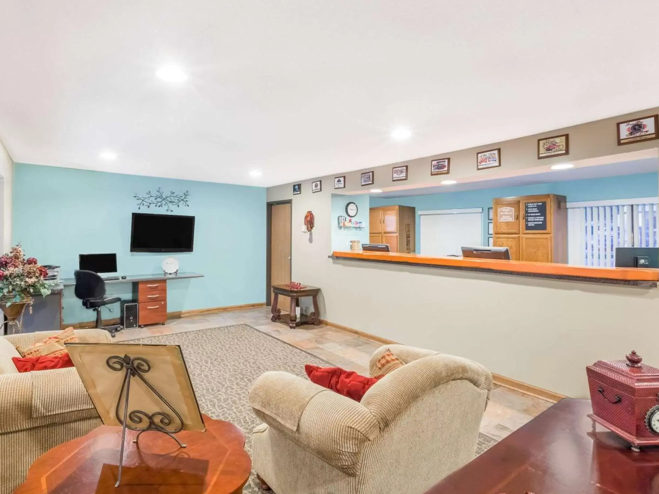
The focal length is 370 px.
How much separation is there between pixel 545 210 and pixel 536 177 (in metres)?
0.59

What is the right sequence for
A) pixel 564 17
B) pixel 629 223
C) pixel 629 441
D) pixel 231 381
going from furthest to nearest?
pixel 629 223, pixel 231 381, pixel 564 17, pixel 629 441

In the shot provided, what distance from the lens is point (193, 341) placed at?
4.75 m

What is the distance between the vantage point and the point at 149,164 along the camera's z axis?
4.87m

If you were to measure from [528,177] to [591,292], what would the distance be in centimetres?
314

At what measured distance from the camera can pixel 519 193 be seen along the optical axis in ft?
21.9

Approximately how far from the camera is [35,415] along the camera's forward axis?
1523 mm

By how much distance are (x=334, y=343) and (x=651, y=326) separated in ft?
10.3

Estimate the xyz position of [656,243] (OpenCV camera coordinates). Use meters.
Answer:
(4.73, -0.06, 5.72)

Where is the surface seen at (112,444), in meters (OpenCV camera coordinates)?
(-0.75, 0.68, 1.23)

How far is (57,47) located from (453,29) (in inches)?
79.4

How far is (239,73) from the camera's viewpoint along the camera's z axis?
2.15 metres

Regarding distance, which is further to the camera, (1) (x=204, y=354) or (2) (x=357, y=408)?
(1) (x=204, y=354)

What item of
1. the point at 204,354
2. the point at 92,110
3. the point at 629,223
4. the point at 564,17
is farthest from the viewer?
the point at 629,223

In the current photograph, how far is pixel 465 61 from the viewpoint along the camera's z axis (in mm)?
2083

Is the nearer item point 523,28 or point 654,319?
point 523,28

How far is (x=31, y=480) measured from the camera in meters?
1.02

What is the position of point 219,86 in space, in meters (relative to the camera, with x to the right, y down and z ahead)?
(-0.73, -1.06, 2.34)

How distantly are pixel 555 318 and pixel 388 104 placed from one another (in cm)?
241

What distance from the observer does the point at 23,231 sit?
4762 millimetres

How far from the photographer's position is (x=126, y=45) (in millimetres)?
1802

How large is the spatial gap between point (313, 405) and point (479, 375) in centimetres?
87

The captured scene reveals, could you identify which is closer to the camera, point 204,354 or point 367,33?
point 367,33
